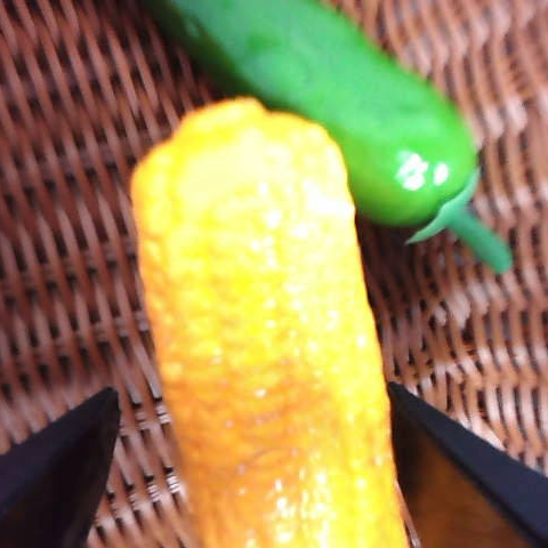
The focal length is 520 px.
Which direction, left or right, would a camera pan that heads toward the brown wicker basket seen at (73, 85)?

left

Going from the bottom of the image toward the top, which do you get to later: the corn seen at (265, 339) or the green pepper seen at (293, 54)?

the green pepper

